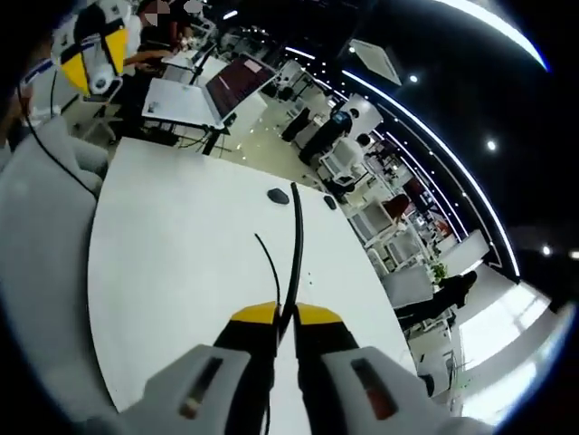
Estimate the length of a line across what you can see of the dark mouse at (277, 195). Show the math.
True span ~ 8.9 cm
Edge pixels: (269, 189), (287, 204)
Apparent span = sqrt((287 - 269)**2 + (204 - 189)**2) = 23 px
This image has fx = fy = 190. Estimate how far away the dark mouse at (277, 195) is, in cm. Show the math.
Depth = focal length * true span / apparent span = 190 * 8.9 / 23 = 73.5 cm
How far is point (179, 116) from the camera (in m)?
0.416
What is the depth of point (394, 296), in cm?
114.9
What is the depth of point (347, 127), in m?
3.079
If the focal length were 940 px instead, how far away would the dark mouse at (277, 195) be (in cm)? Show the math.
Depth = focal length * true span / apparent span = 940 * 8.9 / 23 = 363.7 cm
